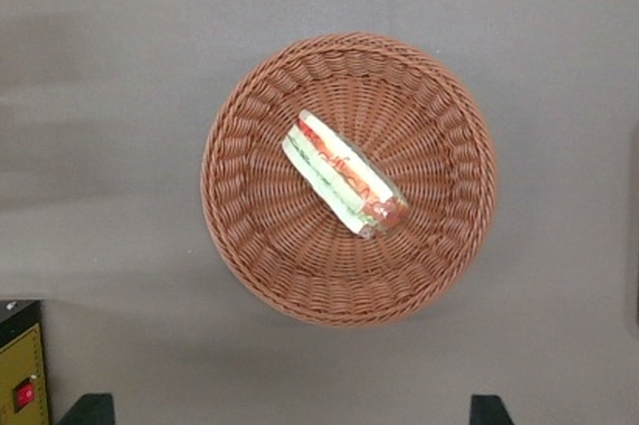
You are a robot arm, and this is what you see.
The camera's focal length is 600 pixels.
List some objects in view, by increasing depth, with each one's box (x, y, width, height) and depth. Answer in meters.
- wrapped sandwich: [282, 110, 126, 129]; 0.545 m
- brown wicker basket: [202, 33, 294, 294]; 0.599 m

